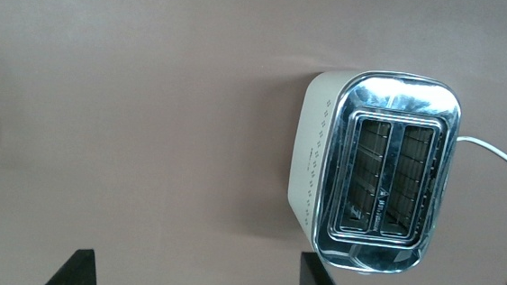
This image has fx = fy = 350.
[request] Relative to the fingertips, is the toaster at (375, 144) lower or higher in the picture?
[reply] higher
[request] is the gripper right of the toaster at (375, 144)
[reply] no
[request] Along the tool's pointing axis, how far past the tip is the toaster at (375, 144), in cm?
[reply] around 26 cm
